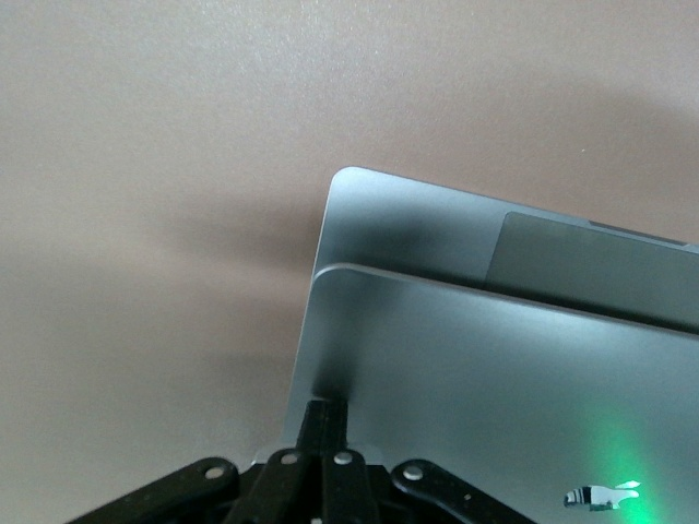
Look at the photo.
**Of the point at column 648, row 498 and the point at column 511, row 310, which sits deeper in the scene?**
the point at column 648, row 498

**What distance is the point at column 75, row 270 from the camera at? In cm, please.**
~21 cm

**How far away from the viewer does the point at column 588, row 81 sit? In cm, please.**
~19 cm

